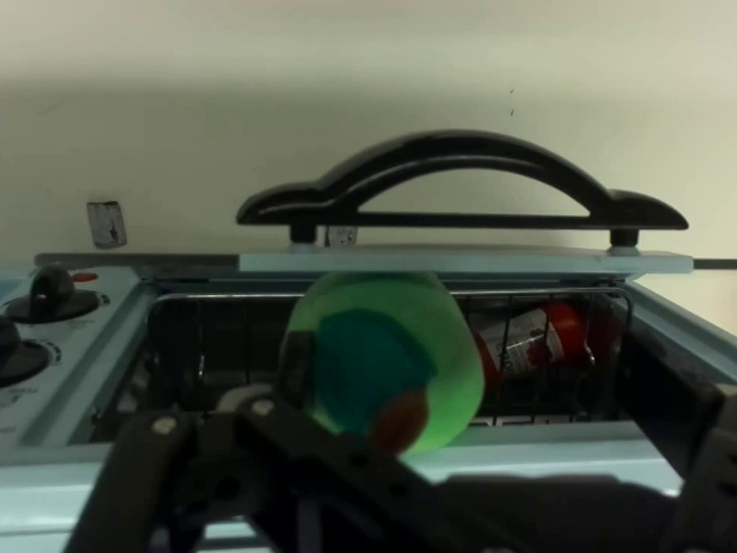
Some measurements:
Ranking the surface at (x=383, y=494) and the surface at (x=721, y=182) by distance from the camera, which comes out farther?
the surface at (x=721, y=182)

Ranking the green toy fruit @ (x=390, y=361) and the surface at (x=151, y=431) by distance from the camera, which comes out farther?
the green toy fruit @ (x=390, y=361)

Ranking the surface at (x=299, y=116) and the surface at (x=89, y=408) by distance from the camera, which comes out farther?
the surface at (x=299, y=116)

